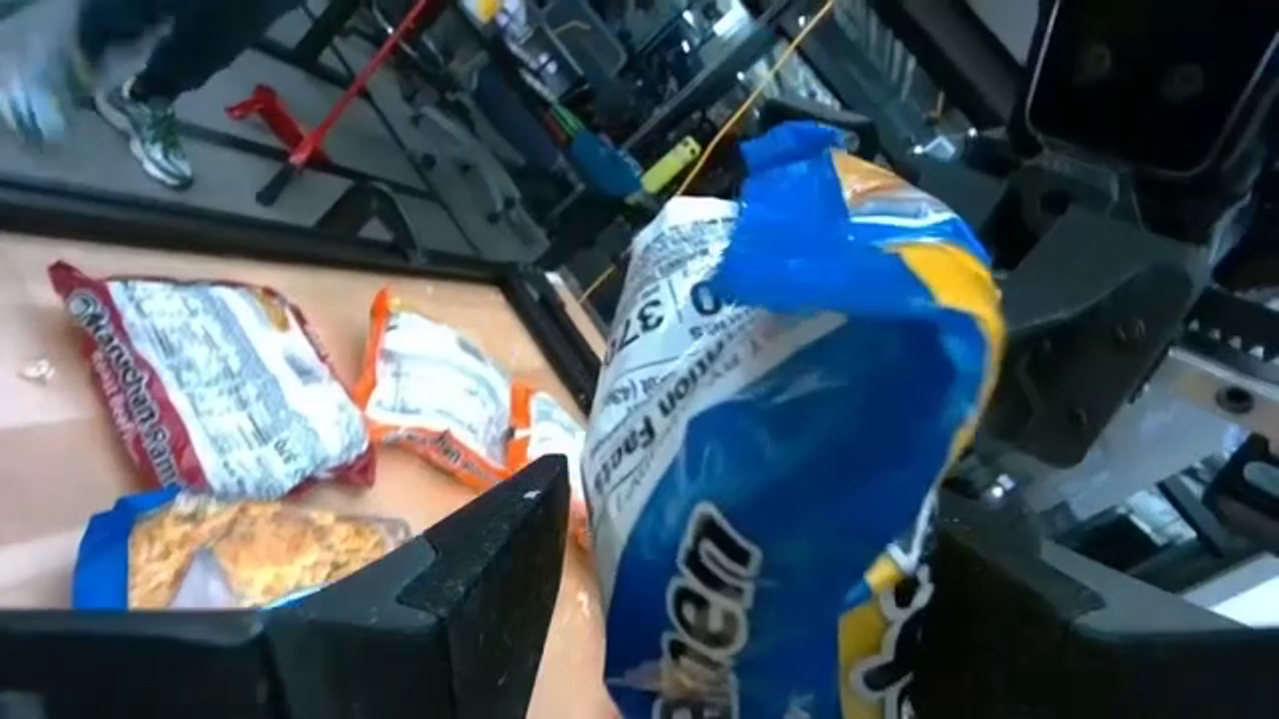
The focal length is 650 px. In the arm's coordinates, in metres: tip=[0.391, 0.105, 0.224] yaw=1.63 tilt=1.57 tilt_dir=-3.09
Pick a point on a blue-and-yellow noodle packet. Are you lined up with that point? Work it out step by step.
Blue-and-yellow noodle packet: pixel (802, 400)
Spot straight below the gripper: below the image
Offset right in the image ≈ -0.022 m
Offset up in the image ≈ -0.042 m (measured in the arm's xy plane; from this camera angle, the point appears above the landing spot)
Image right, in the arm's axes = (cos(yaw), sin(yaw)) = (cos(1.63), sin(1.63)) = (-0.059, 0.998)
Image up, in the arm's axes = (-sin(yaw), cos(yaw)) = (-0.998, -0.059)
Move = offset right × image right + offset up × image up = -0.022 × (-0.059, 0.998) + (-0.042) × (-0.998, -0.059) = (0.043, -0.019) m
Target = tip + move = (0.391, 0.105) + (0.043, -0.019) = (0.434, 0.086) m
Distance to move = √(0.043² + (-0.019)²) = 0.047 m
Lined up (within 0.02 m)? 0.047 ≥ 0.02, so no
